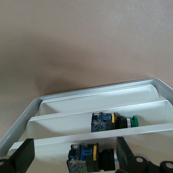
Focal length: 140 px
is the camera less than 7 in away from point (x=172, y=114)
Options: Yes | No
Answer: No
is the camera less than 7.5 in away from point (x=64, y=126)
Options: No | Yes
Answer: No
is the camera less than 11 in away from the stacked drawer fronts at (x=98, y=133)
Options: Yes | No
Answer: Yes
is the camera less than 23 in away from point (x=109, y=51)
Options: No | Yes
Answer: Yes
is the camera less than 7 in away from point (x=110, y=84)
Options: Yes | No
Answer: No
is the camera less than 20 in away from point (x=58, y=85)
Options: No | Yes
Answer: Yes
